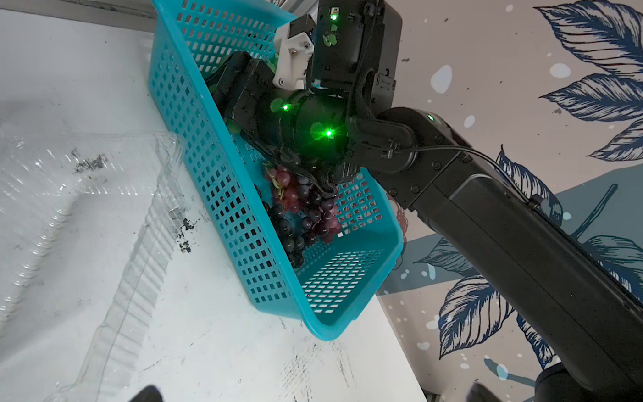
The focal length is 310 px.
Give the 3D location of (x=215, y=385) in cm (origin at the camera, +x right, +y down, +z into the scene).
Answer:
(-10.1, 16.6, 28.2)

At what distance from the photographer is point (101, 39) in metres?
0.33

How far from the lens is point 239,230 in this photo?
1.011ft

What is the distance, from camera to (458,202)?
0.22m

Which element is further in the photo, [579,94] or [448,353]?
[448,353]

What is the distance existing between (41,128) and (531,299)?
1.304 feet

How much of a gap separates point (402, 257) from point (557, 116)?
29.8cm

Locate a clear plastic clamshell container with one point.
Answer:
[16, 239]

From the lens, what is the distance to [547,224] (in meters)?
0.21

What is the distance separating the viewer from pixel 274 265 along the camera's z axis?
0.941 feet

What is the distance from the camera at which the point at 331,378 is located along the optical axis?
399 mm

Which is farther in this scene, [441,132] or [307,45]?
[307,45]

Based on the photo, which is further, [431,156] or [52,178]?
[52,178]

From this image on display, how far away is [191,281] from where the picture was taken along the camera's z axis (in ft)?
1.00

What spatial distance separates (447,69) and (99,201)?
17.95 inches

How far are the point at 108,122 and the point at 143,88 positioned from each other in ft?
0.21

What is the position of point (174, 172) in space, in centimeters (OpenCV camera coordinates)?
(-16.0, -2.8, 33.4)

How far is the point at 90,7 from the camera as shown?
1.132ft
